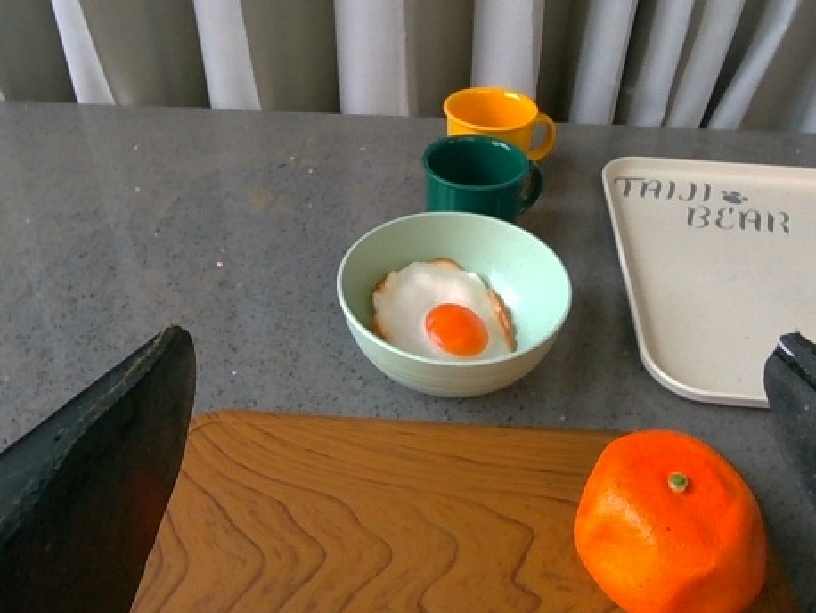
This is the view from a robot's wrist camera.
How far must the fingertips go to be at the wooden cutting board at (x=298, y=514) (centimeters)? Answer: 25.0
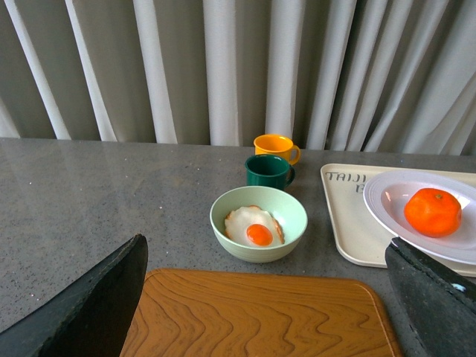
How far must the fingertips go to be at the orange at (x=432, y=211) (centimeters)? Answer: 40.9
